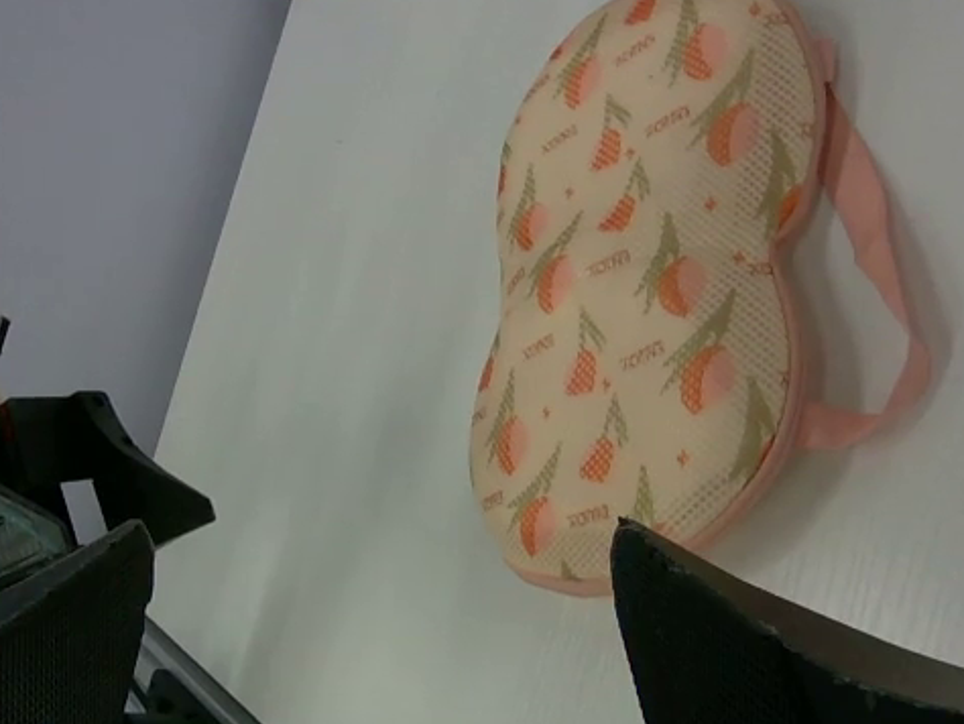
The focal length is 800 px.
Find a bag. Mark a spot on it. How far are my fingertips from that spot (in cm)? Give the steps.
Where the fingertips would meet: at (378, 538), depth ≈ 14.9 cm
Bag: at (680, 131), depth ≈ 37.3 cm
Ahead = object depth − fingertip depth = 37.3 − 14.9 = 22.4 cm
Right of the fingertips ≈ 13.9 cm
Down from the fingertips ≈ -16.0 cm
Total distance = √(ahead² + right² + down²) = √(22.4² + 13.9² + (-16.0)²) = 30.8 cm
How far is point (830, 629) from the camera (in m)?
0.09
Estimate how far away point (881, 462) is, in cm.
31.0
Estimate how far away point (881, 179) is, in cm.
33.5
